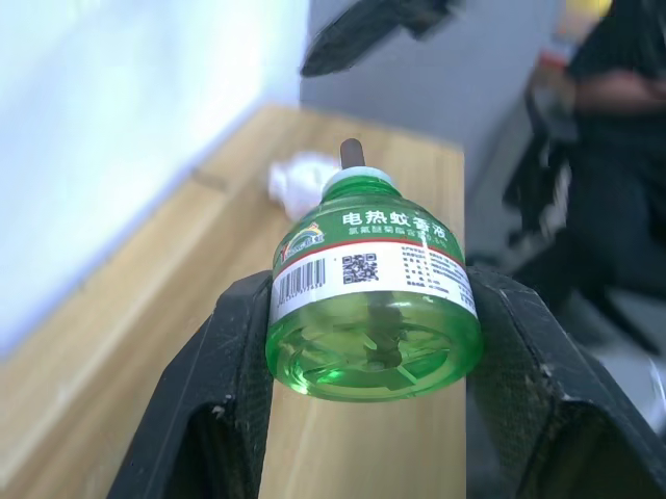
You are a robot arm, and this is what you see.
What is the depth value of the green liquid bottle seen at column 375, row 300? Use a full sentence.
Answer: The camera sees the green liquid bottle seen at column 375, row 300 at a depth of 6.7cm.
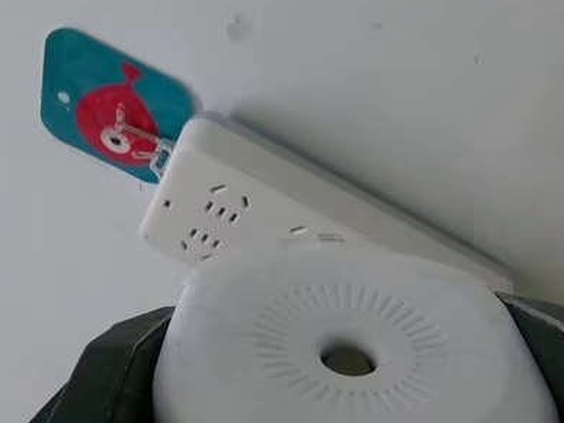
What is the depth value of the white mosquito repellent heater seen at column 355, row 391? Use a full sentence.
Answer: The camera sees the white mosquito repellent heater seen at column 355, row 391 at a depth of 7.3cm.
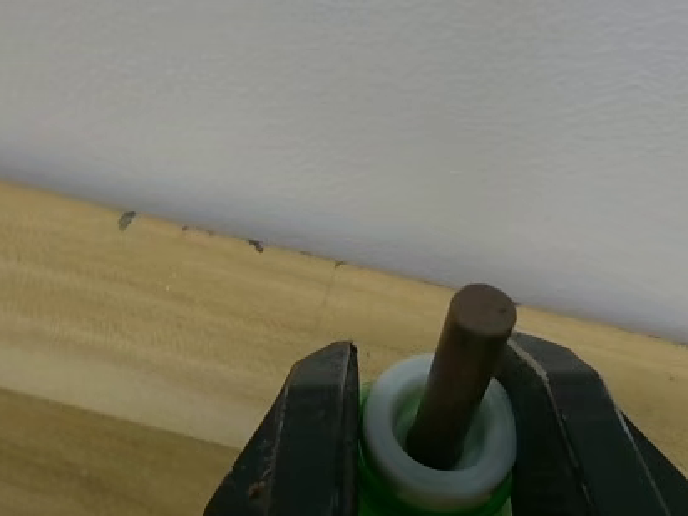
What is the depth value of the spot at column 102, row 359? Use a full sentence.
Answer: The camera sees the spot at column 102, row 359 at a depth of 14.8cm.
